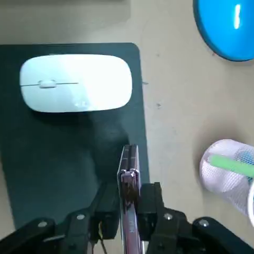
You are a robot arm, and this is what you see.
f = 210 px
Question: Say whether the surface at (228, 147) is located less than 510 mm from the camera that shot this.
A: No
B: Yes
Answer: B: Yes

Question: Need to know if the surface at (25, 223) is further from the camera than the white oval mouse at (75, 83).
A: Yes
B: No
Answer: A: Yes

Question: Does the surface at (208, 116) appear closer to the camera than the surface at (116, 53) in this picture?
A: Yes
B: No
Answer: B: No

